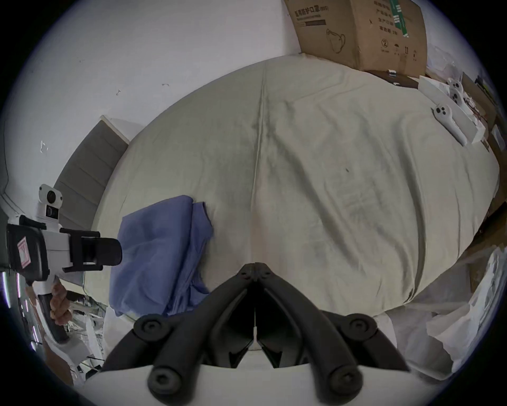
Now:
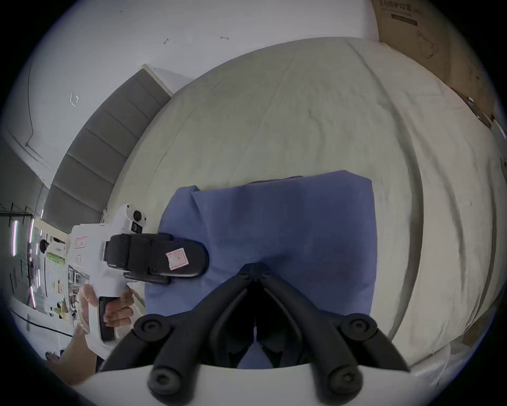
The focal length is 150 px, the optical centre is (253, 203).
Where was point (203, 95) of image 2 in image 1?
[148, 146]
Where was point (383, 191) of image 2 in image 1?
[230, 197]
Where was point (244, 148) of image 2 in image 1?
[164, 190]
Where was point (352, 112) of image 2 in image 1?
[227, 145]
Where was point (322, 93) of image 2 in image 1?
[214, 133]
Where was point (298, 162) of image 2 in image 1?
[187, 193]
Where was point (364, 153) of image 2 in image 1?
[223, 175]
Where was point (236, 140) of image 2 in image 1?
[161, 185]
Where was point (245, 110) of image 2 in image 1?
[168, 160]
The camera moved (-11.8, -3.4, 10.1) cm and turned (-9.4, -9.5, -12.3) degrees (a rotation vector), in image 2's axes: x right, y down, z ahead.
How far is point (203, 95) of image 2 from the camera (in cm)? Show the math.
Same point in image 1: (148, 146)
Lens distortion: too large to triangulate
Depth by eye ≈ 42.2 cm
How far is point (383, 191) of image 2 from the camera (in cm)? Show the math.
Same point in image 1: (230, 197)
Lens distortion: too large to triangulate
Depth by eye ≈ 11.1 cm
